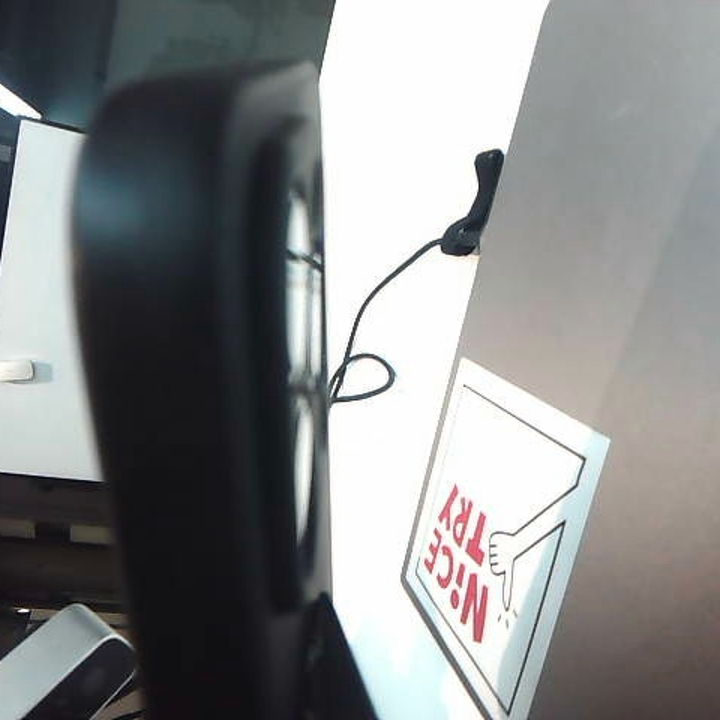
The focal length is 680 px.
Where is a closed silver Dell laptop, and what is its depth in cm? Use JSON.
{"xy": [683, 224], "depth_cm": 16.0}
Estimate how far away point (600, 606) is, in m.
0.164
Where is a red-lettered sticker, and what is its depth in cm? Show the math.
Position in the image: (504, 539)
Edges: (455, 664), (535, 399)
Size in pixels = sqrt((535 - 455)**2 + (664 - 399)**2) = 277 px
Actual size ~ 9.2 cm
Depth = focal length * actual size / size in pixels = 680 * 9.2 / 277 = 22.6 cm
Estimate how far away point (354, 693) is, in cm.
7.8
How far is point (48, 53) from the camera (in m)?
3.183
